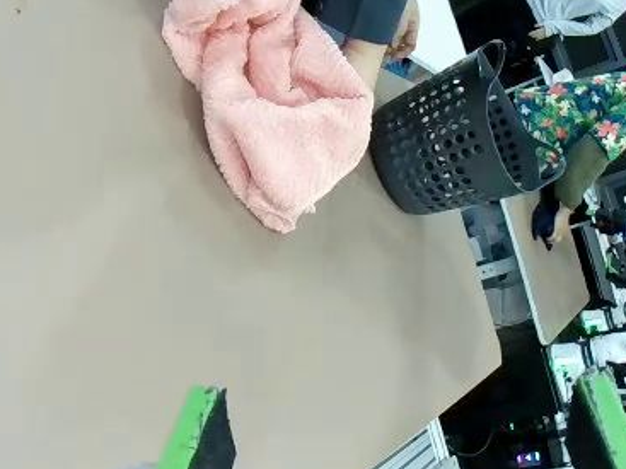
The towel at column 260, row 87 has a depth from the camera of 66.1cm.
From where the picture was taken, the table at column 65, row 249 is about 44.7cm away.
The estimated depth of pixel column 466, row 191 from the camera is 89.6cm.
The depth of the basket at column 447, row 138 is 85.4cm.
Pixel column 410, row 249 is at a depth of 96.1cm.
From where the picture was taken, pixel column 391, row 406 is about 77.3cm away.
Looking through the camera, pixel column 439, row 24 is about 158.3cm away.
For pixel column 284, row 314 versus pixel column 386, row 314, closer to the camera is pixel column 284, row 314.
